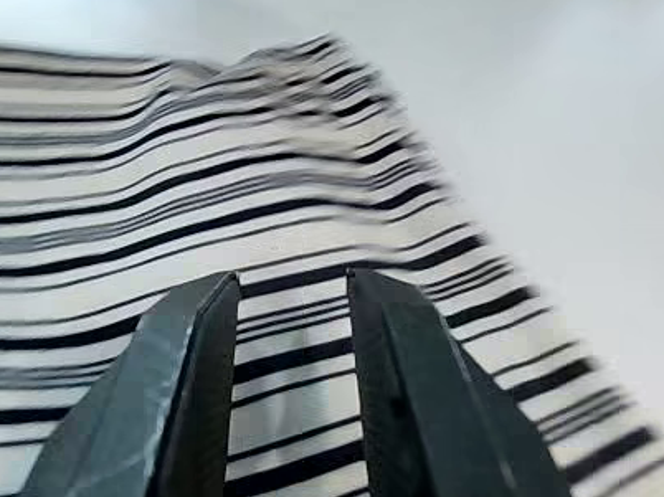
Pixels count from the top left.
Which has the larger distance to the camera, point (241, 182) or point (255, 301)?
Point (241, 182).
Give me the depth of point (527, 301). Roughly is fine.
17 cm.
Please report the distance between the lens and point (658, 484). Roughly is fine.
13 cm.
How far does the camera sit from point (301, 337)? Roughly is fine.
13 cm.
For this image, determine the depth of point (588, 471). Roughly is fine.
13 cm.
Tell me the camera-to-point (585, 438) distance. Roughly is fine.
14 cm.
